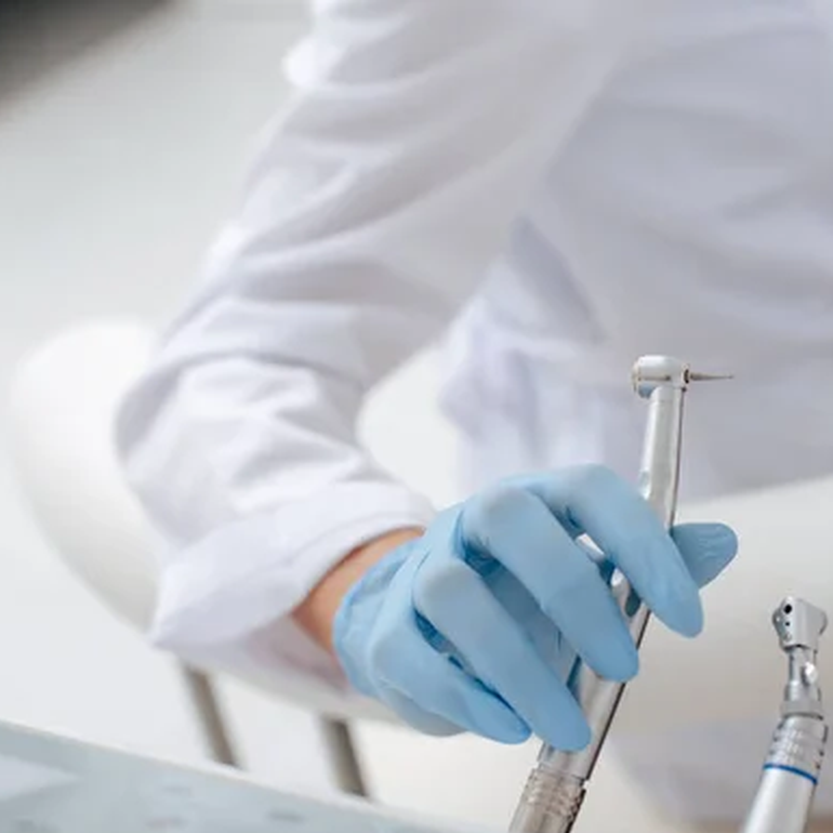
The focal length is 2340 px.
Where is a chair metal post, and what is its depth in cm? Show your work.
Position in the image: (210, 719)
Edge pixels: (189, 667), (230, 764)
Size in pixels = √((230 - 189)² + (764 - 667)²) = 105 px
Actual size ≈ 4.5 cm
Depth = focal length · actual size / size in pixels = 2340 · 4.5 / 105 = 100.3 cm
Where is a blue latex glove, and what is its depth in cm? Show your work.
Position in the image: (518, 606)
Edge pixels: (349, 676), (725, 529)
Size in pixels = √((725 - 349)² + (676 - 529)²) = 404 px
Actual size ≈ 11.0 cm
Depth = focal length · actual size / size in pixels = 2340 · 11.0 / 404 = 63.7 cm
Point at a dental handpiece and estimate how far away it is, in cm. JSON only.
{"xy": [589, 689], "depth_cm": 63.9}
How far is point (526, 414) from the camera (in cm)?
102.8
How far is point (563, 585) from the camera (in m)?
0.617
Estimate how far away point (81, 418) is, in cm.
91.6
